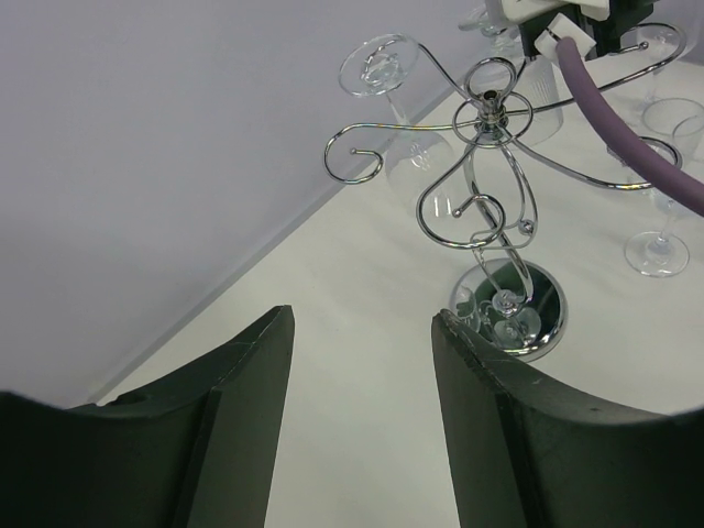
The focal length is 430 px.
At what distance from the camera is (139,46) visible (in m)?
0.50

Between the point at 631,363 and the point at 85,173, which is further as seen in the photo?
the point at 85,173

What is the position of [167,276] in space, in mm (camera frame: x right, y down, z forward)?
(-305, 19, 687)

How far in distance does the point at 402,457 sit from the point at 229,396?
1.564ft

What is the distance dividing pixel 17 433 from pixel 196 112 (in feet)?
2.02

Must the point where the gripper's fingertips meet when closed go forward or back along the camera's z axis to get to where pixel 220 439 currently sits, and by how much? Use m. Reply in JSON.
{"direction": "back", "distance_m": 0.071}

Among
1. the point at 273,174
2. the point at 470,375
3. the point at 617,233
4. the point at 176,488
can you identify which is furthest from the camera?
the point at 273,174

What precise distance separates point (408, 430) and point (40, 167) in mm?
538

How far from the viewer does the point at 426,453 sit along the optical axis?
50.1cm

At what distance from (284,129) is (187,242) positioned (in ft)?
0.77

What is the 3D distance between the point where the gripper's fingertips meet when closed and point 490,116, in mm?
222

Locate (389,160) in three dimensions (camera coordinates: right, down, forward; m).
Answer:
(0.058, -0.187, 0.768)

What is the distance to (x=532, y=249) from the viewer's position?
23.68 inches

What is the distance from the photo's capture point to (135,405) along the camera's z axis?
6.8 cm

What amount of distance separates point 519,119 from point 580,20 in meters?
0.08

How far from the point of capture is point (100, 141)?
52.4cm

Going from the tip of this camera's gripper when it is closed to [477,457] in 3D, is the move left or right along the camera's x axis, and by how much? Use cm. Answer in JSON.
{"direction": "right", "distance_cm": 2.5}

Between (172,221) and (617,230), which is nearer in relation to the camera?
(617,230)

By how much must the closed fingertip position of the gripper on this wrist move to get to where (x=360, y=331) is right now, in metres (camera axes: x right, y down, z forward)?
(0.003, 0.076, 0.464)

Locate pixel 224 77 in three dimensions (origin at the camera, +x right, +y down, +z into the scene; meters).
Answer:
(-0.180, -0.254, 0.578)

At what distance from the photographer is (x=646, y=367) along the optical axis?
47.9cm

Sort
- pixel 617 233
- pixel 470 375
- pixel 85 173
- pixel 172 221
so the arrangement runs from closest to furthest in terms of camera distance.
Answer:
pixel 470 375 < pixel 85 173 < pixel 617 233 < pixel 172 221

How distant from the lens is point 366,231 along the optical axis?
709mm

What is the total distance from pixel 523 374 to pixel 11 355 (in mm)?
733

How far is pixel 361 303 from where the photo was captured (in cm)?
63.9

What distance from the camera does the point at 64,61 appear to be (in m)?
0.46

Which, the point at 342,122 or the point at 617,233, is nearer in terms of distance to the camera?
the point at 617,233
